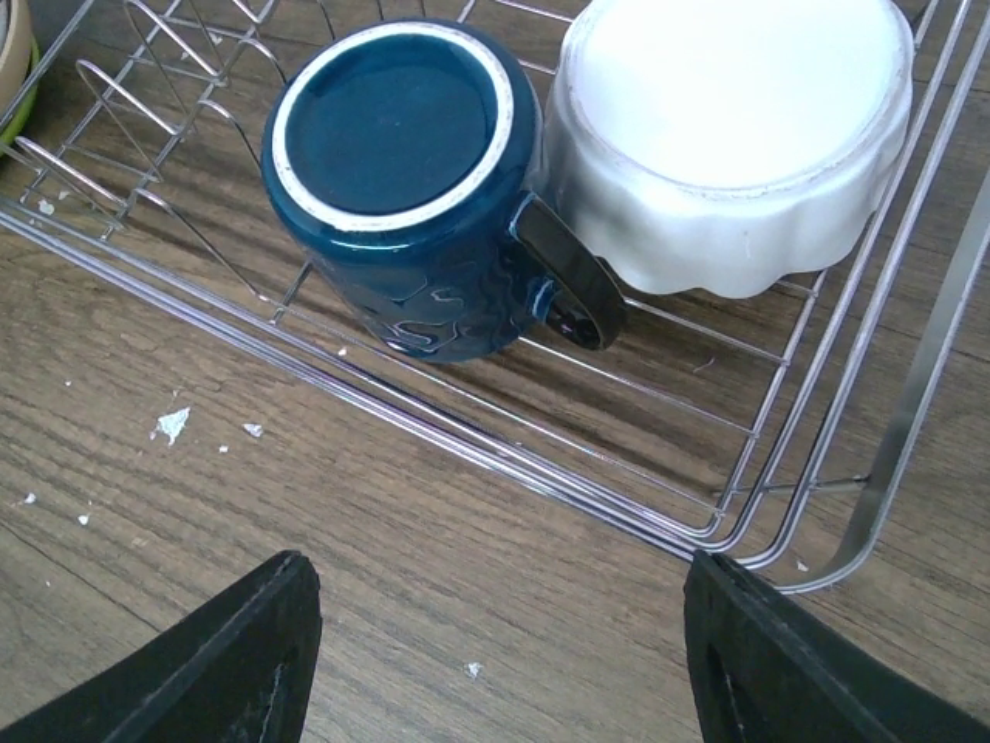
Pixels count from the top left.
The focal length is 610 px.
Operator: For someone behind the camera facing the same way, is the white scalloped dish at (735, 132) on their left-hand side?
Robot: no
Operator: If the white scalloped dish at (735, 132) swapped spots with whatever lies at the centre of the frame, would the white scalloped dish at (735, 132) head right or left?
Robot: left
